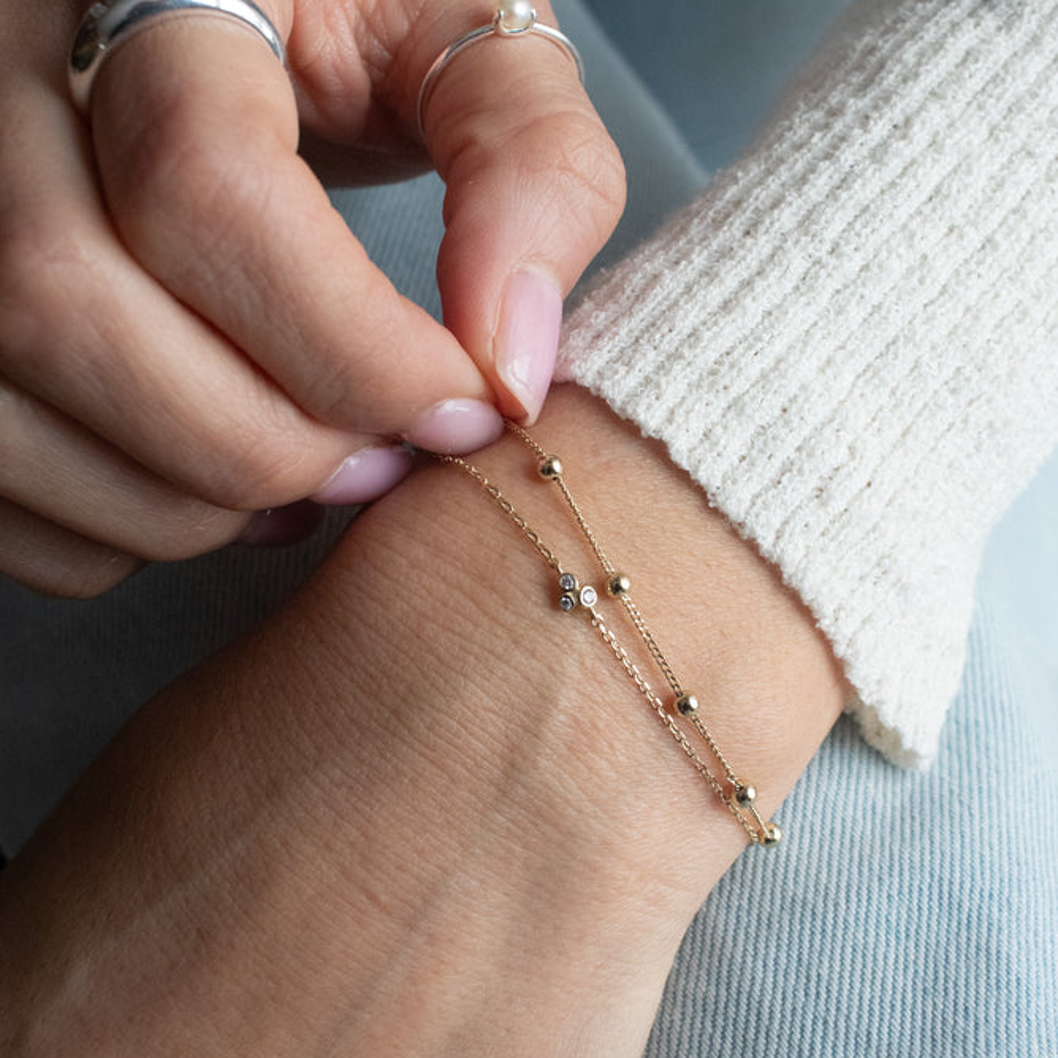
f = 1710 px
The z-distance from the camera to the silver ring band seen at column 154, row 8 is 17cm.
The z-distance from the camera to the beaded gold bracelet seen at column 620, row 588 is 18cm.
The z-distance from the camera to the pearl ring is 19cm.
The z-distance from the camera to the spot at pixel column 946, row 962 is 19cm.
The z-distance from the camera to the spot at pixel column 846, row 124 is 20cm.
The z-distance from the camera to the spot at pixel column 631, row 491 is 19cm.
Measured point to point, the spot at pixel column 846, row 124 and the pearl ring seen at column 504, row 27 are 4cm apart.
